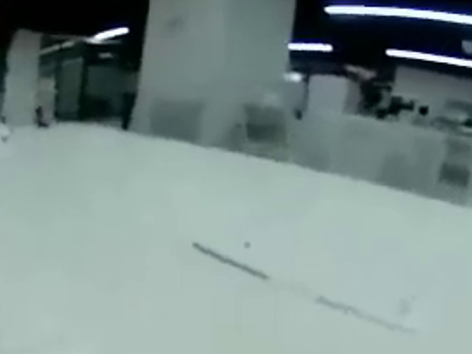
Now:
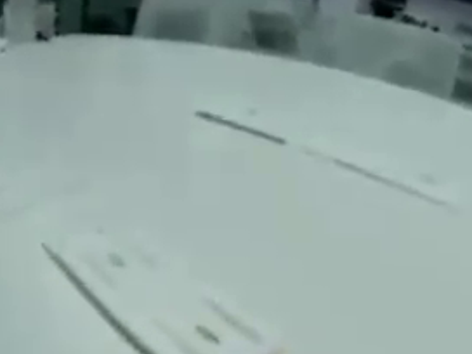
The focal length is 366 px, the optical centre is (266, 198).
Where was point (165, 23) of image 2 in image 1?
[161, 113]
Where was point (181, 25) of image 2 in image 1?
[176, 116]
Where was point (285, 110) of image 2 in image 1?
[273, 234]
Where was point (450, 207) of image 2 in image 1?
[420, 336]
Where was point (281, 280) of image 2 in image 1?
out of view
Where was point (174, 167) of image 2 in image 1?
[170, 308]
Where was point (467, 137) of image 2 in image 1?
[447, 247]
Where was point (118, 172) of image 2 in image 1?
[120, 311]
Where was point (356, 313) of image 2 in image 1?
out of view
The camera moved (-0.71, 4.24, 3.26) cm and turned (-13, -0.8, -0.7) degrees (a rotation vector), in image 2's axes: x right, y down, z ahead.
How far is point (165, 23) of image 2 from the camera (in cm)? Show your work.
Same point in image 1: (161, 113)
Lens distortion: too large to triangulate
Estimated depth ≈ 275.8 cm
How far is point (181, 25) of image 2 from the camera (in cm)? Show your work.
Same point in image 1: (176, 116)
Lens distortion: too large to triangulate
Estimated depth ≈ 267.9 cm
